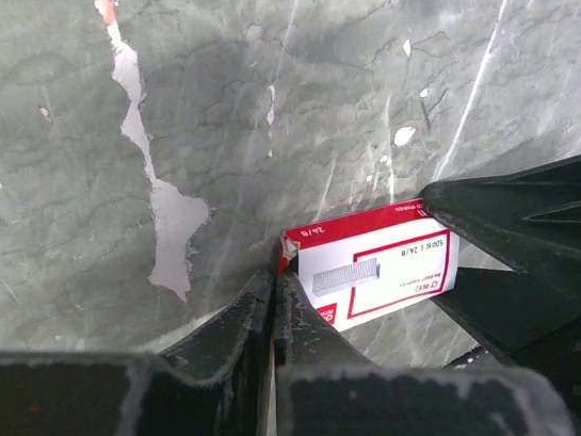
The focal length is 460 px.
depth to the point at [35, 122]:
0.101 m
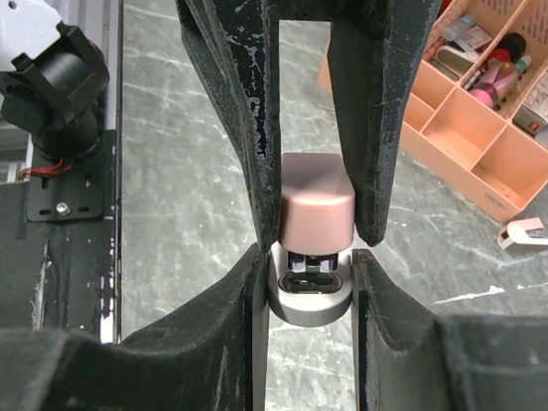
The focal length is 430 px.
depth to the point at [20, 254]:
0.451 m
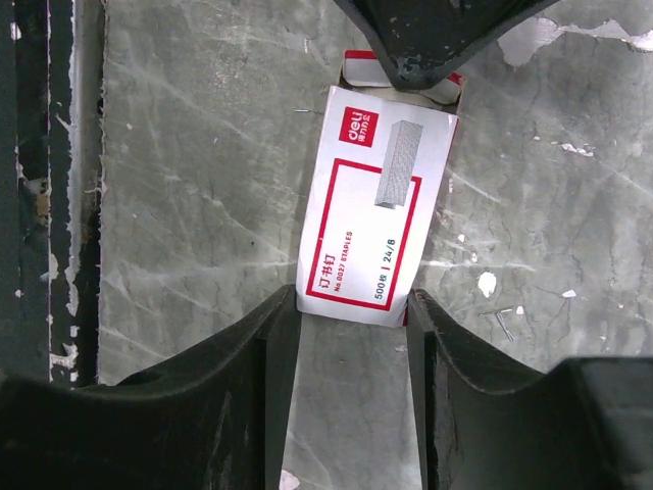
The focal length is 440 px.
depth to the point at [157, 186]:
0.154 m
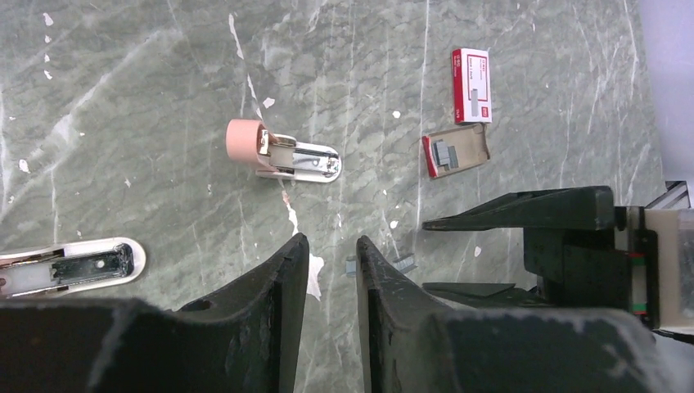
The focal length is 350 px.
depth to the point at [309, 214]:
0.268 m
